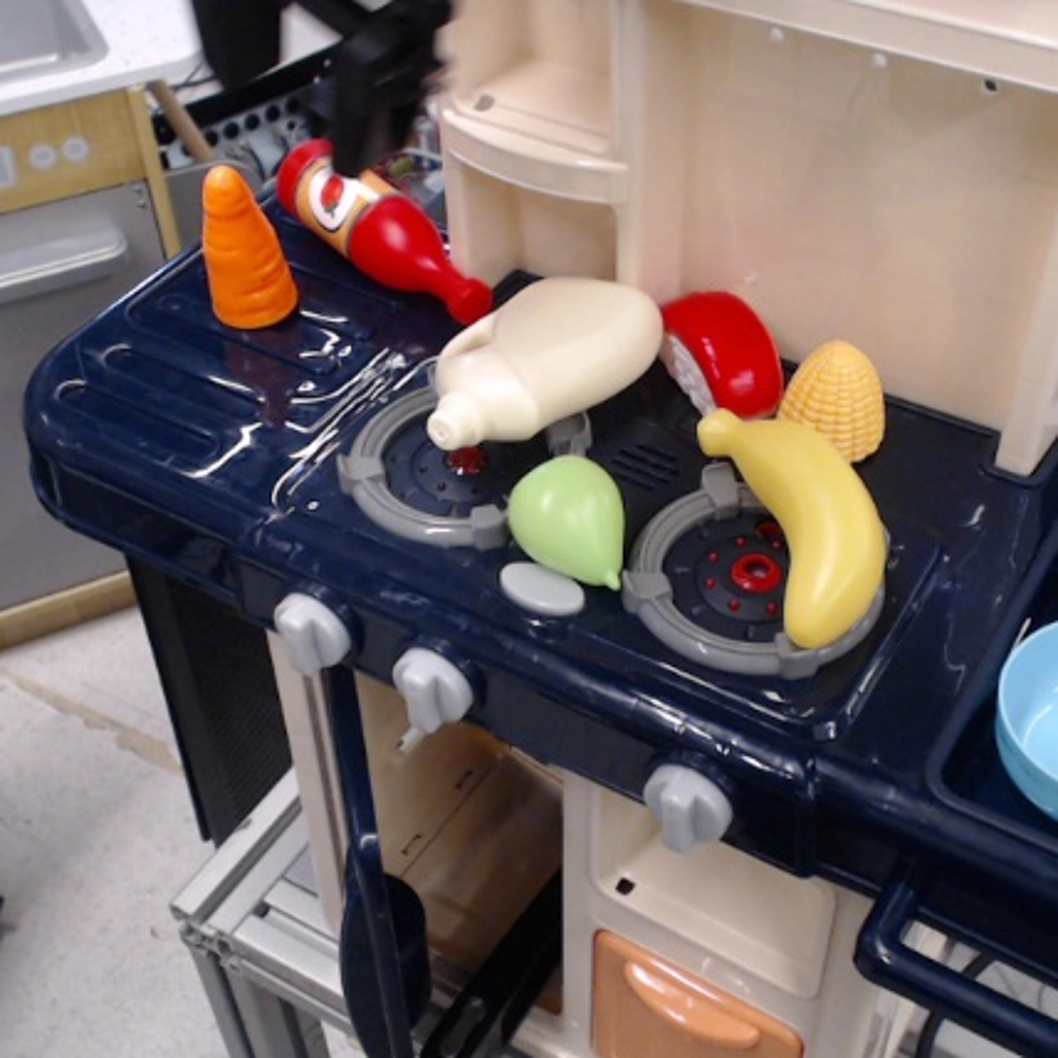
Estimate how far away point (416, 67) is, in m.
0.41
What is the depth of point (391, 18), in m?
0.41
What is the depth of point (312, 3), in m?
0.42
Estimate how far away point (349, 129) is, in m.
0.43
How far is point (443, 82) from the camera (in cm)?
42.1
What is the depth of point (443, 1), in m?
0.40
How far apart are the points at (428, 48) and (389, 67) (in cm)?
1.3
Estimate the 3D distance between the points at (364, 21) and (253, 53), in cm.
6.6
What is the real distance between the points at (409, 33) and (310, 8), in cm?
3.5
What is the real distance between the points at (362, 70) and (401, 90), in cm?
1.6
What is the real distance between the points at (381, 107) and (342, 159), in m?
0.03
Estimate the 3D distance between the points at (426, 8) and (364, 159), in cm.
5.7
